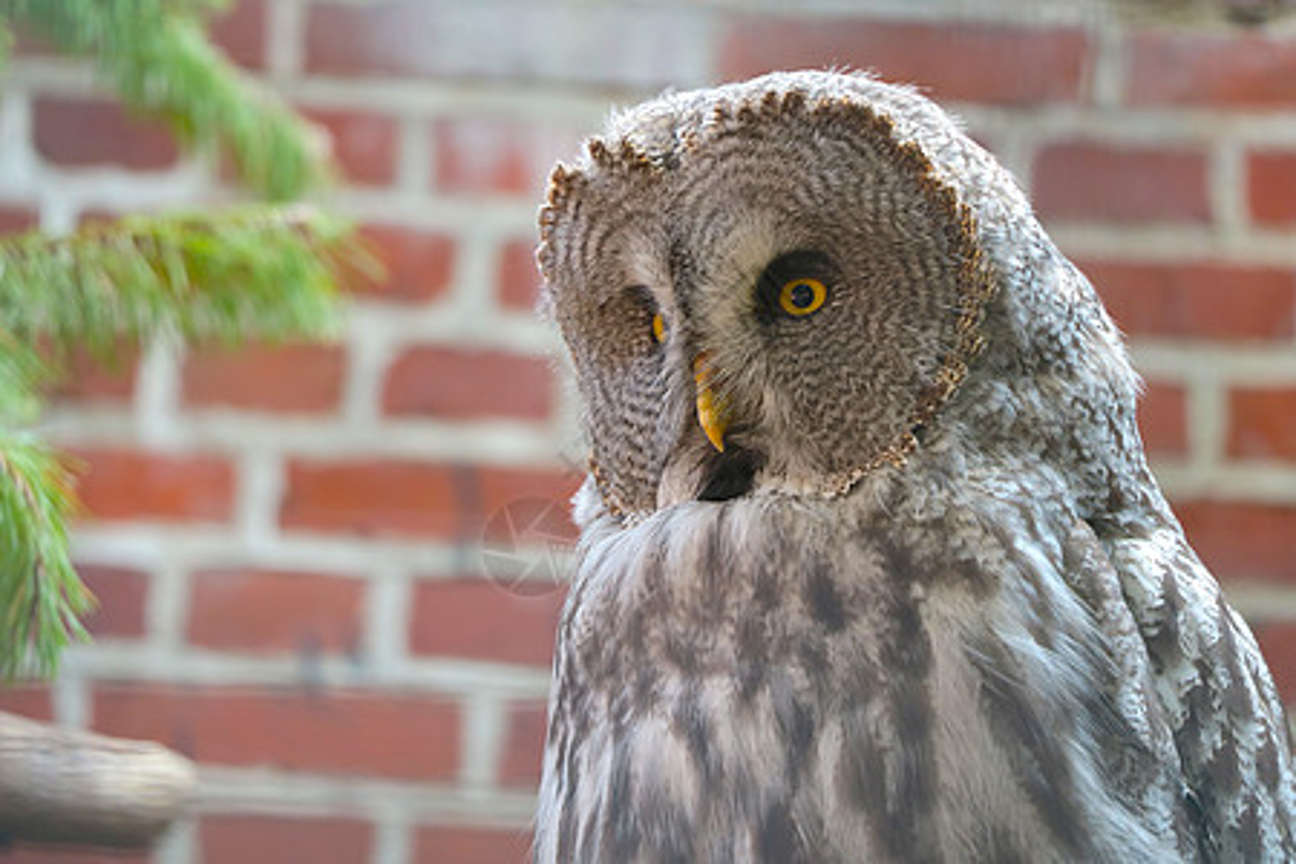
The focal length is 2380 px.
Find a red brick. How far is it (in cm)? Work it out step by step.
Pixel: (292, 727)
Edges: (96, 712), (459, 744)
Apparent size = √((459 - 96)² + (744 - 712)²) = 364 px
True size ≈ 22.5 cm
Depth = focal length · true size / apparent size = 2380 · 22.5 / 364 = 147.1 cm
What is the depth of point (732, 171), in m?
1.034
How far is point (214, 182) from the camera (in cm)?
150.0
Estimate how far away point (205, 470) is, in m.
1.480
